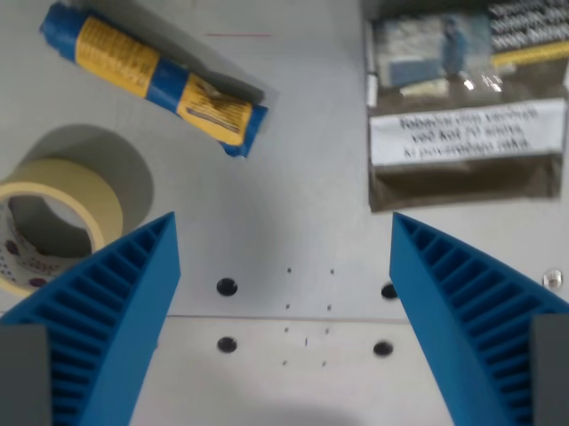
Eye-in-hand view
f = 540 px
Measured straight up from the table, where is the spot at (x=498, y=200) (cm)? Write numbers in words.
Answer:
zero centimetres
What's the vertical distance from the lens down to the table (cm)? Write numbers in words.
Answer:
thirty-nine centimetres
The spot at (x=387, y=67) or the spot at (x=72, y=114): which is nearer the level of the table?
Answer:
the spot at (x=72, y=114)
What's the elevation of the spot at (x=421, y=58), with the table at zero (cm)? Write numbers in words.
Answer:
three centimetres
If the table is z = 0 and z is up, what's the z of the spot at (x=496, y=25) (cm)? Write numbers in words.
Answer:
three centimetres
